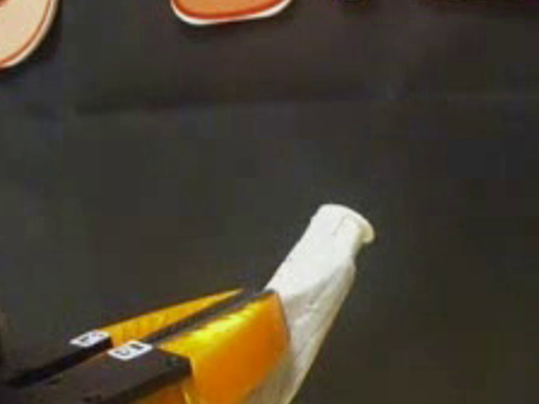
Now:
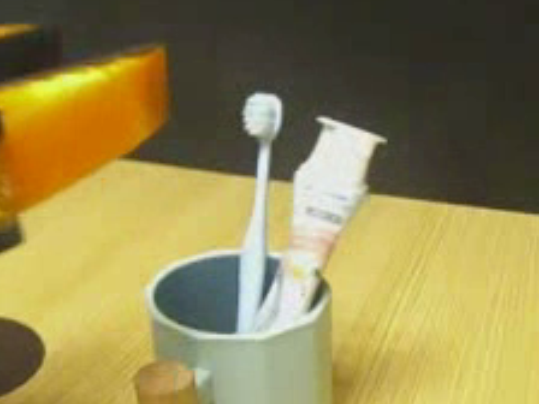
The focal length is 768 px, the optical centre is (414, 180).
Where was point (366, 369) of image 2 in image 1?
out of view
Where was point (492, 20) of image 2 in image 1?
[490, 244]
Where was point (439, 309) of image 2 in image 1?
out of view
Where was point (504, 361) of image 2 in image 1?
out of view
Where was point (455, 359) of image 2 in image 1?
out of view
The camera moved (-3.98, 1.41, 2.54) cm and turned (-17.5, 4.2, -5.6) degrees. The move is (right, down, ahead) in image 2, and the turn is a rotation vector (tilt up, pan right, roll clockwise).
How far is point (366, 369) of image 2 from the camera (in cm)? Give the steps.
Match in image 1: out of view, so can't triangulate
Depth by eye ≈ 43.0 cm
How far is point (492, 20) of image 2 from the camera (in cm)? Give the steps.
Match in image 1: (490, 244)
Lens distortion: too large to triangulate
Depth by eye ≈ 56.3 cm
